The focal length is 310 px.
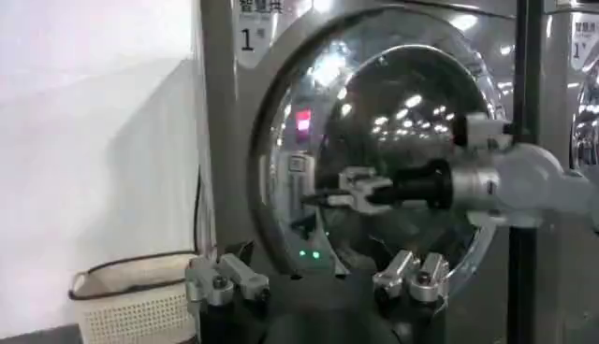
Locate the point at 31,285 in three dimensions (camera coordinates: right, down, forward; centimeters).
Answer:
(-85.2, 34.7, 97.2)

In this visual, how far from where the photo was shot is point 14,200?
3.140 ft

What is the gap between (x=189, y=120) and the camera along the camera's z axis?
3.767ft

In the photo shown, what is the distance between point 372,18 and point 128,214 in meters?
1.00

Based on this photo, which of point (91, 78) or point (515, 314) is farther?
point (91, 78)

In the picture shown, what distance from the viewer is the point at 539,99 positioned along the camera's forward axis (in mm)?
708

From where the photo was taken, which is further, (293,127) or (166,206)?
(166,206)

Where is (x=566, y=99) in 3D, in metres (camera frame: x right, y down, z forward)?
(0.621, -0.179, 0.716)

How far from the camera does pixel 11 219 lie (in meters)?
0.95

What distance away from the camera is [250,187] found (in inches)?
19.77

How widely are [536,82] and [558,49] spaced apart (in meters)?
0.09

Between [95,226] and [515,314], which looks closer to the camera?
[515,314]

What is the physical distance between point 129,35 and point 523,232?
4.342ft

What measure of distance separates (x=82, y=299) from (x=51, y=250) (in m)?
0.38

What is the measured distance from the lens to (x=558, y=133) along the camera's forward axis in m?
0.72

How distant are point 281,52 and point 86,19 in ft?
3.04

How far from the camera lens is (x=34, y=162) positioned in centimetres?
97.5

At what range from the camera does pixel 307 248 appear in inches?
19.99

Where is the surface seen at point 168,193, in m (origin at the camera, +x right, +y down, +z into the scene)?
(-0.483, 0.062, 1.125)

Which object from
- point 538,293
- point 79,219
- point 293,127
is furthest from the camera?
point 79,219

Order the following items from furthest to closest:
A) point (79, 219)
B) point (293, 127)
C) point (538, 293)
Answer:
point (79, 219)
point (538, 293)
point (293, 127)

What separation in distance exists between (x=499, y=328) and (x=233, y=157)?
719 mm

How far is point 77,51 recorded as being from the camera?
39.86 inches
